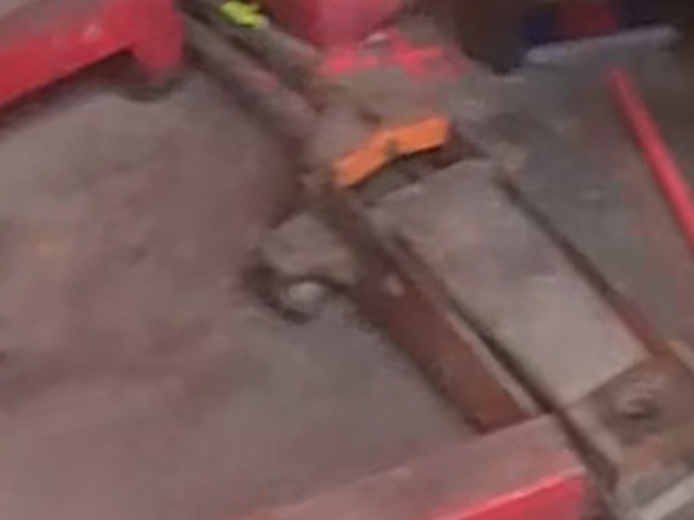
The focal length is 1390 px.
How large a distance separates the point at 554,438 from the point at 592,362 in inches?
7.33

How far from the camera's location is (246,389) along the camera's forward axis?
5.031ft

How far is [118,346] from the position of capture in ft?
5.21

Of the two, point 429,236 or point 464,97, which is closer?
point 429,236

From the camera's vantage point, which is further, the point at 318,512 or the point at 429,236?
the point at 429,236

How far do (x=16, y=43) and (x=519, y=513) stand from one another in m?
0.85

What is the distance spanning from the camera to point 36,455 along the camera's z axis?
1512mm

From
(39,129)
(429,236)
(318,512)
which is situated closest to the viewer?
(318,512)

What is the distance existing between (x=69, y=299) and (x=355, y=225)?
0.36 m

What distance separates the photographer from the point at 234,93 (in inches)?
74.04

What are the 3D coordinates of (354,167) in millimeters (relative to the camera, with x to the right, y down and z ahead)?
(8, -104, 1589)

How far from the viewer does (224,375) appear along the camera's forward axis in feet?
5.11

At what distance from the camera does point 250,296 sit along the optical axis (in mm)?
1621

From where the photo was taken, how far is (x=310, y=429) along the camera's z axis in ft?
4.82

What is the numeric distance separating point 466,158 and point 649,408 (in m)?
0.40

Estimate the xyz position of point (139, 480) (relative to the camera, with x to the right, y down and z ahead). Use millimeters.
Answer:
(-205, 221, 1472)

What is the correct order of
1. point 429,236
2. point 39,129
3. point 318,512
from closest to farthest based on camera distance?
point 318,512
point 429,236
point 39,129

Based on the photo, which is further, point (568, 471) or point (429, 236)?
point (429, 236)

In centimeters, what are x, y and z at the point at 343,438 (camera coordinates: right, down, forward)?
(-0.2, 18.0, 144.6)

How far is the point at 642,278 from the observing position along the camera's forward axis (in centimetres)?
163.4

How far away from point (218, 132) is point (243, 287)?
0.937ft

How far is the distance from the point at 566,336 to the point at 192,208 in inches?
21.82

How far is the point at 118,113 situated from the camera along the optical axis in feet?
6.14
